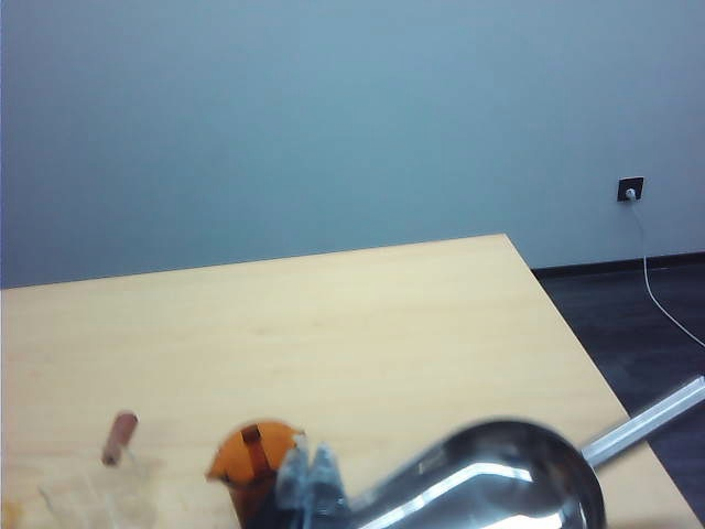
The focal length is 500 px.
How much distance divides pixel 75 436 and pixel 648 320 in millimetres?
1875

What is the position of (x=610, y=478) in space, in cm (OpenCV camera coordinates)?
(18.8, 16.1, 37.6)

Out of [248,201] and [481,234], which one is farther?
[481,234]

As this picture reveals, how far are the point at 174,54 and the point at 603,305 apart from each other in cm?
174.8

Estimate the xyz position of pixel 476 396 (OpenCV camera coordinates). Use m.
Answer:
(0.109, 0.124, 0.466)

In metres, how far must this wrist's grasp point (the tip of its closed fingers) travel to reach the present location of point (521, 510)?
0.299

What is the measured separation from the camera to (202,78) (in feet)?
5.260

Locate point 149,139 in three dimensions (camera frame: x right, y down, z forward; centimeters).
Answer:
(-70.1, -41.3, 168.3)

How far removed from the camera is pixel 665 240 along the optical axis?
2.063 m

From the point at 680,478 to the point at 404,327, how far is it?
3.608 ft

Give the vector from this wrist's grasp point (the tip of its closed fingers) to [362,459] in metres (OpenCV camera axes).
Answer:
(0.012, 0.125, 0.320)

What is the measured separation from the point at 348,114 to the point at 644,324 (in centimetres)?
128.1

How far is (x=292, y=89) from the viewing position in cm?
164.5

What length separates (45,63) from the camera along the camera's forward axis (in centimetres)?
155.6

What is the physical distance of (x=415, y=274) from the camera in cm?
68.3

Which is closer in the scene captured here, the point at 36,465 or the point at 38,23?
the point at 36,465

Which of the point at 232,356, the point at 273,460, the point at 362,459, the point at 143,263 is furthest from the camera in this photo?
the point at 143,263

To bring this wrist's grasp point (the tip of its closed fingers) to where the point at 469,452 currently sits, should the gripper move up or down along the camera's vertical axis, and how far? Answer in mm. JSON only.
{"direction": "down", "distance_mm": 100}

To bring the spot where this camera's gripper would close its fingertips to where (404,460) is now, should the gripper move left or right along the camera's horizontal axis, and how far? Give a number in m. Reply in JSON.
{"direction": "right", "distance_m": 0.046}

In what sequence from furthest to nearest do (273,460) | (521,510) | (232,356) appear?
1. (232,356)
2. (273,460)
3. (521,510)

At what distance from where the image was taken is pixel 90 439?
0.471 meters

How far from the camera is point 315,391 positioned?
49.6cm

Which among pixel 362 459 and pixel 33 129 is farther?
pixel 33 129

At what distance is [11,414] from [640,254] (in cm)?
220.0

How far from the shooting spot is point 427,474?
0.361m

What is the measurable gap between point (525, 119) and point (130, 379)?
1.629m

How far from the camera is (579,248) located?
6.785 ft
